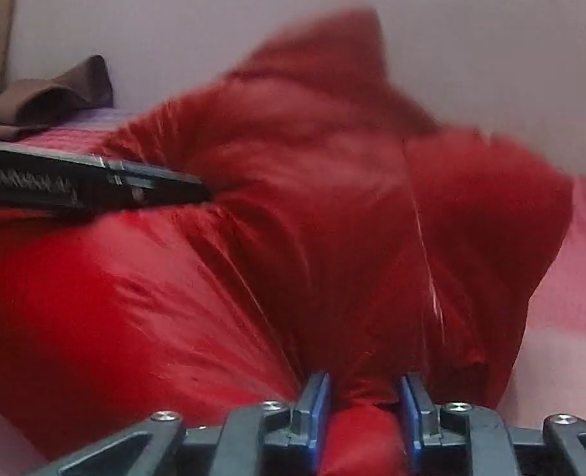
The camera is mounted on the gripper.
Q: Tell me how far into the scene the spot at column 559, row 366 sits, measured from the camera. In centimetres, please. Number only.
A: 21.1
Q: Camera-to-brown cloth located at column 48, row 99 range (centimetres)? Number only.
A: 64.0
Q: Could you figure out which of the spot at column 155, row 96 and the spot at column 539, row 319 is farther away?
A: spot at column 155, row 96
Q: From where this photo was taken, how far away is the spot at column 568, row 66 (centimetres)? Number only.
A: 41.9
Q: Is it the spot at column 397, row 2 or the spot at column 584, row 4 that's farther from the camera?
A: spot at column 397, row 2
